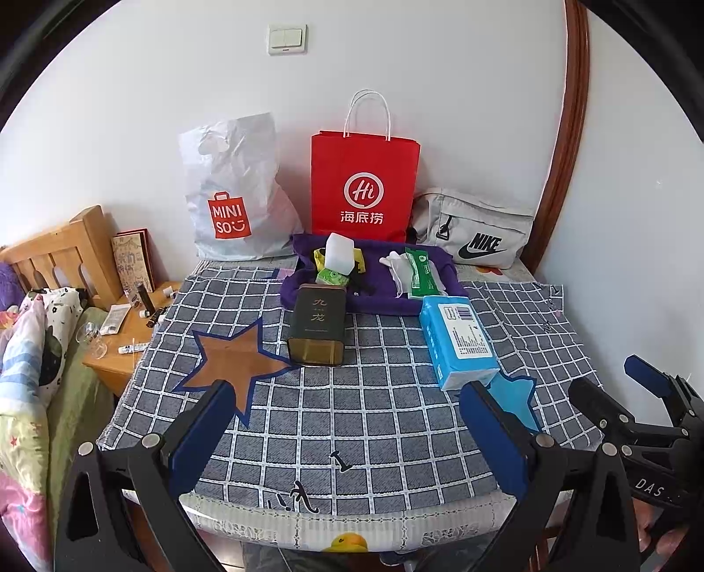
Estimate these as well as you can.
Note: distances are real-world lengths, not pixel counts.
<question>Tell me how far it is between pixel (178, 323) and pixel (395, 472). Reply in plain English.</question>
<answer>The 3D distance between pixel (178, 323) and pixel (395, 472) comes to 42.8 cm.</answer>
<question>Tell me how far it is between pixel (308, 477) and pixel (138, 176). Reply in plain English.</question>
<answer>The 3D distance between pixel (308, 477) and pixel (138, 176) comes to 86.4 cm.</answer>
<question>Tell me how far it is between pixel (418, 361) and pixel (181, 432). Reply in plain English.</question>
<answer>The 3D distance between pixel (418, 361) and pixel (181, 432) comes to 38.8 cm.</answer>
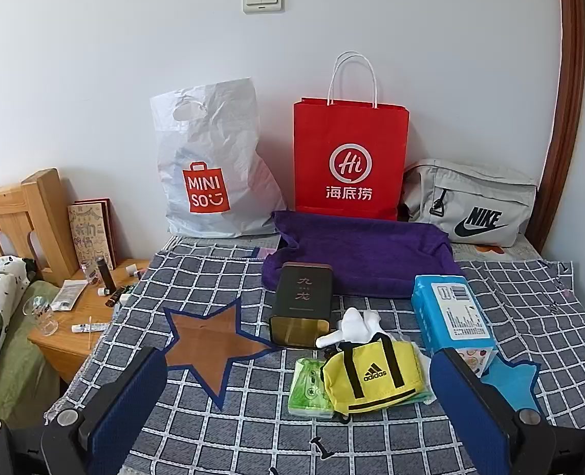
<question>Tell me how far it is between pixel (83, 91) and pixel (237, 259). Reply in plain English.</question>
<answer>The 3D distance between pixel (83, 91) and pixel (237, 259) comes to 65.4 cm.</answer>
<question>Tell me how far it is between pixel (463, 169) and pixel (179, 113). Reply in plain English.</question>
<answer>The 3D distance between pixel (463, 169) and pixel (179, 113) comes to 58.5 cm.</answer>
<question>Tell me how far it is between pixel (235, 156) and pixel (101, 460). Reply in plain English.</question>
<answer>The 3D distance between pixel (235, 156) and pixel (101, 460) comes to 53.1 cm.</answer>
